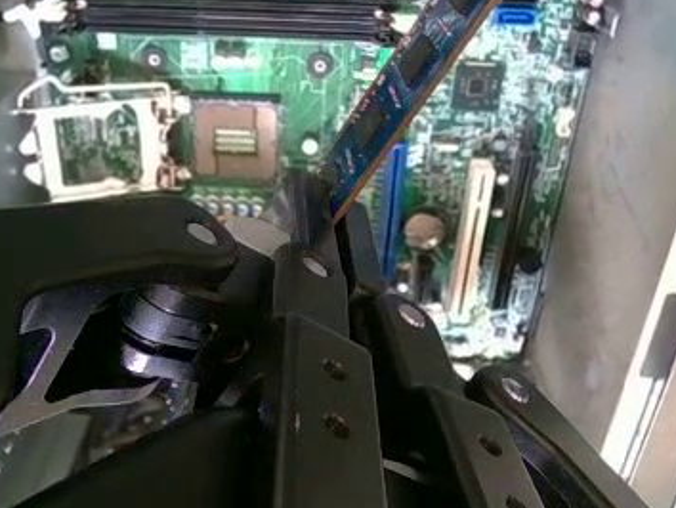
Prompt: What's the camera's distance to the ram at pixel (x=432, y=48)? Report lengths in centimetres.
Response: 14.7

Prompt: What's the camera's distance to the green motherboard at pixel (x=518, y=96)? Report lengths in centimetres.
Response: 34.9

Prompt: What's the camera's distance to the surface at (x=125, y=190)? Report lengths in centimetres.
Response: 35.9

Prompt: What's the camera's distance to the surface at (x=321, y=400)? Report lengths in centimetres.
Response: 8.6

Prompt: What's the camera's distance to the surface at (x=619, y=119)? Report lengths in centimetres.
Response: 31.8

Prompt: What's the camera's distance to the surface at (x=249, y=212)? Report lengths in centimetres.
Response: 36.9

